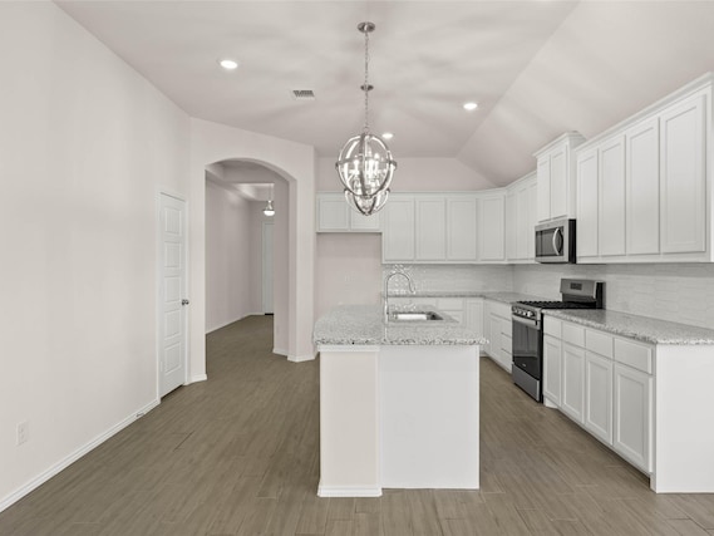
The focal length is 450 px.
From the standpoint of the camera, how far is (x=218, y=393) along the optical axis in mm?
4837

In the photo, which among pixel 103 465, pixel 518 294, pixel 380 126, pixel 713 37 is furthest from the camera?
pixel 518 294

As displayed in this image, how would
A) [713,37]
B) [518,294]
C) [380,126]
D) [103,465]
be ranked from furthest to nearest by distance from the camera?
[518,294] → [380,126] → [103,465] → [713,37]

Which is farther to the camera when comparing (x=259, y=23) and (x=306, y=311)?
(x=306, y=311)

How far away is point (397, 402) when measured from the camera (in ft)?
9.21

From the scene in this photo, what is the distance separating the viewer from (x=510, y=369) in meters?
5.52

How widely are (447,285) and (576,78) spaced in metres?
3.94

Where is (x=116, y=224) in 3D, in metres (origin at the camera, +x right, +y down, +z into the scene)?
(-1.99, -0.36, 3.76)

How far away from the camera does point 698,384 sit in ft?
8.74

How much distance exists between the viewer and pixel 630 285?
13.0 feet

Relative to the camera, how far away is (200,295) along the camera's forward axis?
209 inches

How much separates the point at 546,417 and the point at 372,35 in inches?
140

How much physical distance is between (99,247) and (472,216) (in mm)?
4993

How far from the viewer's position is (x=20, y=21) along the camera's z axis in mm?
2735

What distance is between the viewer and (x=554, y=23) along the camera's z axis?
3.13m

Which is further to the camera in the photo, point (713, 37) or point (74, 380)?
point (74, 380)

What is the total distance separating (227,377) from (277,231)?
7.29 feet

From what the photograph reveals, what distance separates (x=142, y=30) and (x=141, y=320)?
2.42m

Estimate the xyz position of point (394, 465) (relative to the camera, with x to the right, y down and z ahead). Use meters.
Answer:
(0.24, 1.23, 2.79)

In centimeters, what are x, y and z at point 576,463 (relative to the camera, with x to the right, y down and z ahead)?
(153, 136, 310)

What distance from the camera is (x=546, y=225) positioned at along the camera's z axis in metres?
4.78

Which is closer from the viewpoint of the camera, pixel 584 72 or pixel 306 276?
pixel 584 72

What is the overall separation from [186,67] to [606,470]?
4.54 metres
